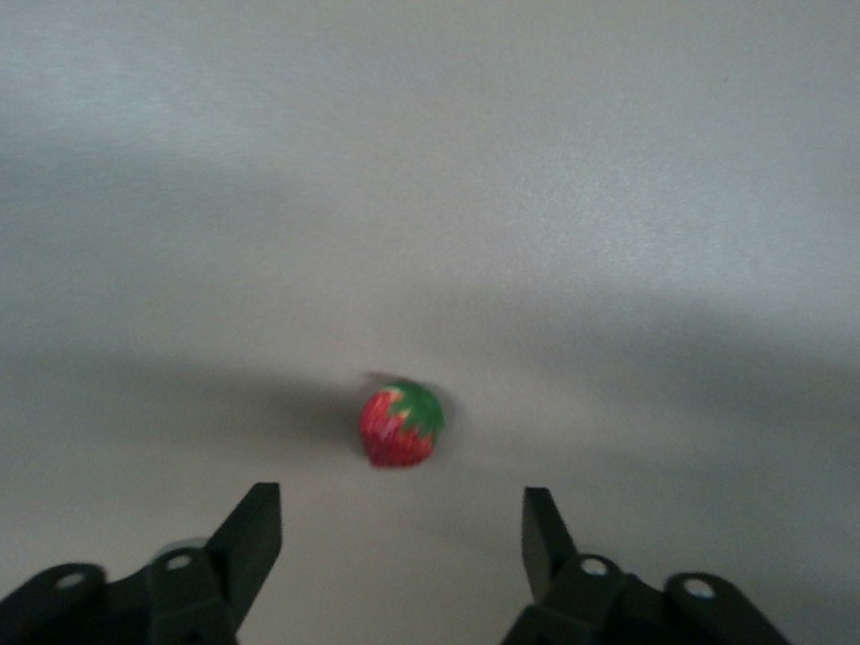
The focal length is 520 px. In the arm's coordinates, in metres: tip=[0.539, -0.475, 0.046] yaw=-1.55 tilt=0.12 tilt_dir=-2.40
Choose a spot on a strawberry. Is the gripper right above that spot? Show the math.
Strawberry: pixel (401, 422)
Where the gripper would land: (399, 477)
Error right in the image ≈ 0.001 m
Error up in the image ≈ 0.024 m
Image right, in the arm's axes = (cos(yaw), sin(yaw)) = (cos(-1.55), sin(-1.55)) = (0.021, -1.000)
Image up, in the arm's axes = (-sin(yaw), cos(yaw)) = (1.000, 0.021)
Move = error right · image right + error up · image up = 0.001 · (0.021, -1.000) + 0.024 · (1.000, 0.021) = (0.024, 0.000) m
Target = tip + move = (0.539, -0.475) + (0.024, 0.000) = (0.563, -0.475) m
Length of the move = √(0.024² + 0.000²) = 0.024 m
Lined up (within 0.02 m)? 0.024 ≥ 0.02, so no
